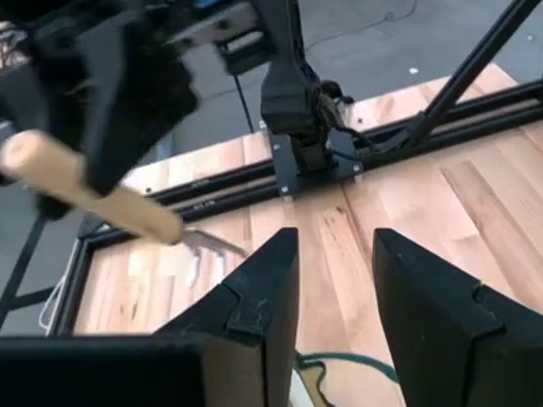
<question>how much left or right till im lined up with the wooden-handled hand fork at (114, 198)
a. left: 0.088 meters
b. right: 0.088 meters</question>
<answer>a</answer>
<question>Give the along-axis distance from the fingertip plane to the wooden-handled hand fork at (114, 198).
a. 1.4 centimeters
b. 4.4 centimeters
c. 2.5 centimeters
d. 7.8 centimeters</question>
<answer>d</answer>
